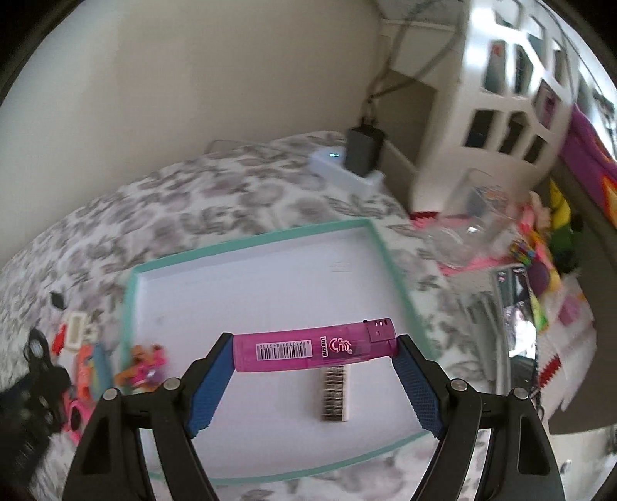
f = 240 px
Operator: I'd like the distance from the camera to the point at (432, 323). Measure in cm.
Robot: Maybe 23.0 centimetres.
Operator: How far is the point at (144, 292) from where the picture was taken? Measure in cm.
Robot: 23.9 centimetres.
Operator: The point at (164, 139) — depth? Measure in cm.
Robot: The depth is 36.7 centimetres.
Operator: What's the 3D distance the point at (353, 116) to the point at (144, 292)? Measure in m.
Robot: About 0.538 metres, straight-line.
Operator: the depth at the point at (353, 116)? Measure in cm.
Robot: The depth is 46.2 centimetres.
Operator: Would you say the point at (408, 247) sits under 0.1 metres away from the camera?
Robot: No.
